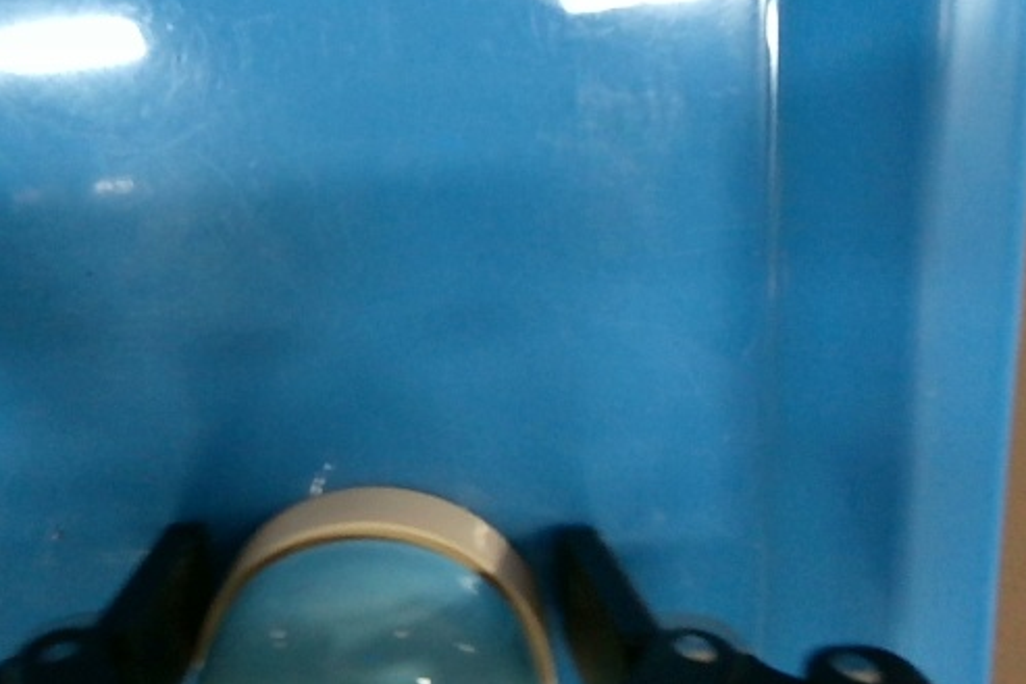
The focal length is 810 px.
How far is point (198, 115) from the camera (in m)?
0.136
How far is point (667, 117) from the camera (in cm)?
13.3
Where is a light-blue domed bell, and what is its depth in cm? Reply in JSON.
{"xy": [375, 641], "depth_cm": 12.3}
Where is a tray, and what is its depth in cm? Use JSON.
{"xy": [390, 69], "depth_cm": 13.4}
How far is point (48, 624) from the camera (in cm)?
15.6
